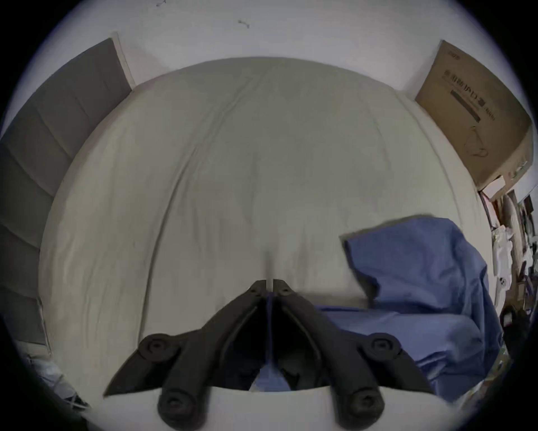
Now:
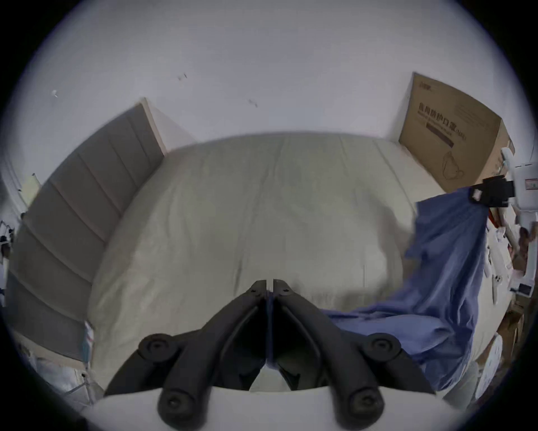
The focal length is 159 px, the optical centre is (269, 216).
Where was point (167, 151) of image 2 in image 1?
[136, 84]
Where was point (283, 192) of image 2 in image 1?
[268, 103]
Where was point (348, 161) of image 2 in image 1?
[364, 93]
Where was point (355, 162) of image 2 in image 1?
[372, 96]
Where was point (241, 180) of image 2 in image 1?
[208, 93]
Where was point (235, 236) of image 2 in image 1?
[174, 161]
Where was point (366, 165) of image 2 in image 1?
[386, 104]
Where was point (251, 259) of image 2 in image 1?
[189, 199]
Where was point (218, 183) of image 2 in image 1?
[177, 99]
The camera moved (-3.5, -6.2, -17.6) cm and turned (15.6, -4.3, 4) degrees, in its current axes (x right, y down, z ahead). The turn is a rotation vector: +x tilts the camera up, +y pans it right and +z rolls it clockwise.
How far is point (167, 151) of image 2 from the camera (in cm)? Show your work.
In image 1: (136, 84)
Lens distortion: too large to triangulate
Depth ≈ 81.0 cm
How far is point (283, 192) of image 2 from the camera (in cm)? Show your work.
In image 1: (268, 103)
Lens distortion: too large to triangulate
Depth ≈ 46.2 cm
